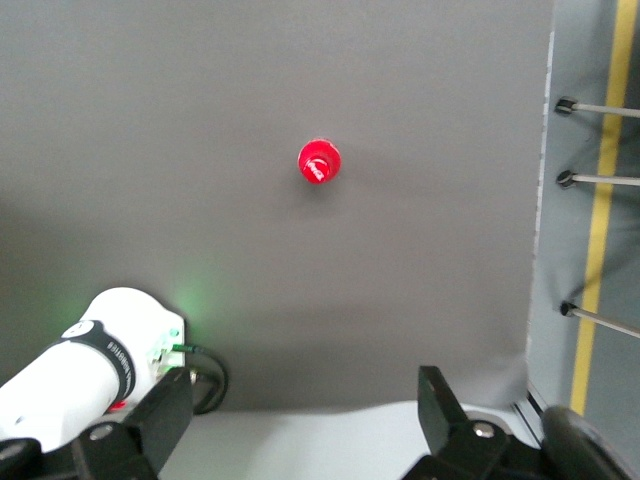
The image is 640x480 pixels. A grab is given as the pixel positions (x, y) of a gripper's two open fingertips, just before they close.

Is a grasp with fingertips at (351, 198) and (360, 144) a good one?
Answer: No

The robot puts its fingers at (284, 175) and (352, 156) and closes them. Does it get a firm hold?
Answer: Yes

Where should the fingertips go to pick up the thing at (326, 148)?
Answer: [[290, 157], [344, 165]]

